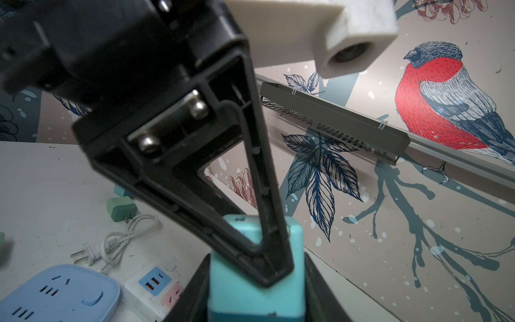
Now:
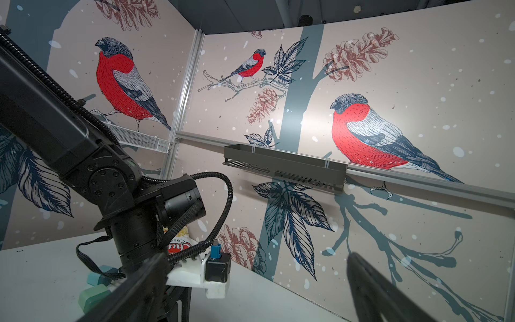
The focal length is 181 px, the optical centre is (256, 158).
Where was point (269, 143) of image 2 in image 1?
[312, 90]
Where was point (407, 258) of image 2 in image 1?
[439, 248]
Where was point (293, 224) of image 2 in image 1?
[319, 185]
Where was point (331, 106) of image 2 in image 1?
[407, 56]
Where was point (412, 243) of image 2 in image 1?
[452, 235]
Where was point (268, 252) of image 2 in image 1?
[286, 204]
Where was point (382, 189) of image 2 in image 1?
[438, 170]
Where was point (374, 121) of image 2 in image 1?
[461, 85]
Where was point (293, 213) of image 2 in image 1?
[321, 173]
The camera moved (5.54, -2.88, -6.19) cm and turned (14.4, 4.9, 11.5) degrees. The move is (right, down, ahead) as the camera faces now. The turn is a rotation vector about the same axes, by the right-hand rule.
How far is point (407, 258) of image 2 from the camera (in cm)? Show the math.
In image 1: (439, 248)
Lens distortion: small, but non-square pixels can throw off triangulation
Estimated depth ≈ 52.0 cm
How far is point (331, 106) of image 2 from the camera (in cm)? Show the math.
In image 1: (407, 56)
Lens distortion: small, but non-square pixels can throw off triangulation
Estimated depth ≈ 67.5 cm
